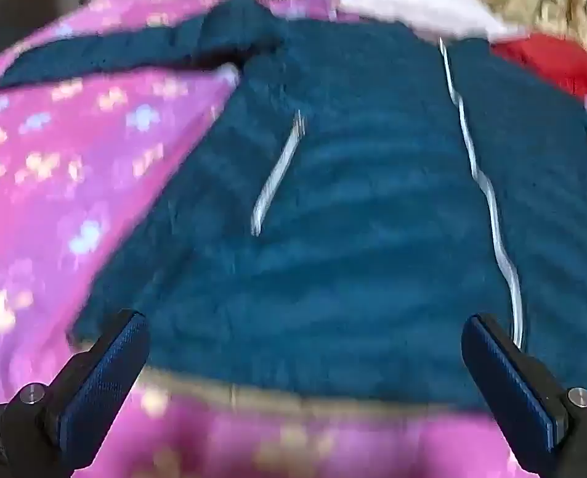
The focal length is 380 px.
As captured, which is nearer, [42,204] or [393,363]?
[393,363]

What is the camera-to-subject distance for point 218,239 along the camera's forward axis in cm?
23.9

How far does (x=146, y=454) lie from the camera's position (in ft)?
0.521

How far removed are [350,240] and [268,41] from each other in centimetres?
31.2

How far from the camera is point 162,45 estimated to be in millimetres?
402

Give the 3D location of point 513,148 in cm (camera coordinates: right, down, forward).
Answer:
(24.7, -9.8, 36.7)

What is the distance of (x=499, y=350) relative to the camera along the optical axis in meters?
0.084

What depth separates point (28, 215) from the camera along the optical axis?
0.817 ft

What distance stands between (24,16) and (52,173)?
1441 millimetres

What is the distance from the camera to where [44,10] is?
3.924ft

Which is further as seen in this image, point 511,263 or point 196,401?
point 511,263

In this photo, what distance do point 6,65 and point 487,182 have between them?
2.162 ft

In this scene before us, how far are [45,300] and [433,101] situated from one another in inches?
17.68

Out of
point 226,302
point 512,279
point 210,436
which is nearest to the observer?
point 210,436

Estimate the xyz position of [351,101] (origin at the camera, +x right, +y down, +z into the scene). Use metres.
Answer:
(0.060, -0.142, 0.373)

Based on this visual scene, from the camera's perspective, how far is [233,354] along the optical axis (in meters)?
0.187

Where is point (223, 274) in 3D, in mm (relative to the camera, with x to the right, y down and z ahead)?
(-41, 21, 220)

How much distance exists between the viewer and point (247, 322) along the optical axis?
0.653 ft

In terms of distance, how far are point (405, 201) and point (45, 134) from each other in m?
0.346

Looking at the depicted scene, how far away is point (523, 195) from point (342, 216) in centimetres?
19.3

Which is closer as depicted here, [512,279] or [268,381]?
[268,381]

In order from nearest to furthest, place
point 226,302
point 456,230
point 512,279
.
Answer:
point 226,302, point 512,279, point 456,230

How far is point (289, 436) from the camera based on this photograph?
0.175m
